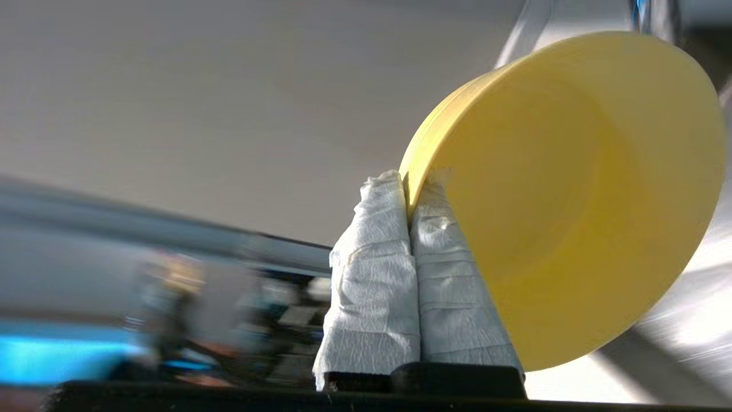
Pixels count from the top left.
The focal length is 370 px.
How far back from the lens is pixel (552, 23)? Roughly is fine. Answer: Approx. 23 inches
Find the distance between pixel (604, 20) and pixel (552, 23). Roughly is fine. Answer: Approx. 3 inches
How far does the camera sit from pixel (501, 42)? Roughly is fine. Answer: Approx. 24 inches
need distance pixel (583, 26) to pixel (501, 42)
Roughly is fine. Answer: Approx. 5 inches
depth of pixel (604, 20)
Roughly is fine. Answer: Approx. 20 inches
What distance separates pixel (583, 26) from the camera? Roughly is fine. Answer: Approx. 20 inches
